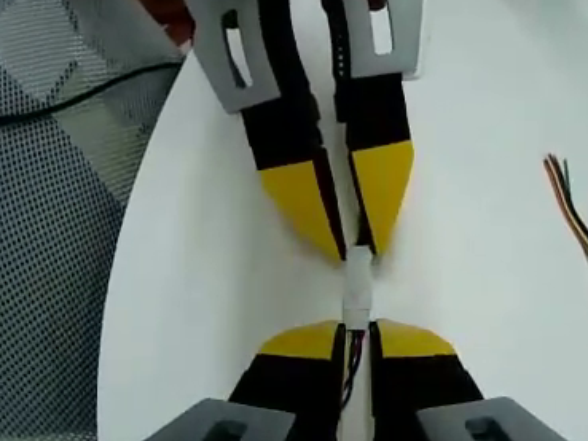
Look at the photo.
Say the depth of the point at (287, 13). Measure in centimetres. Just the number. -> 10.6
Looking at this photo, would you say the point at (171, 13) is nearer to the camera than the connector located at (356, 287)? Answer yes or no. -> No
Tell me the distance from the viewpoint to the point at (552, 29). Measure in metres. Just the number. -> 0.212
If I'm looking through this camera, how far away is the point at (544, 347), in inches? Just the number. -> 4.5
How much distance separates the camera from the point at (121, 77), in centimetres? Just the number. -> 21.6
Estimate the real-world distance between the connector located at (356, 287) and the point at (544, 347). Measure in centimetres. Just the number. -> 9.3
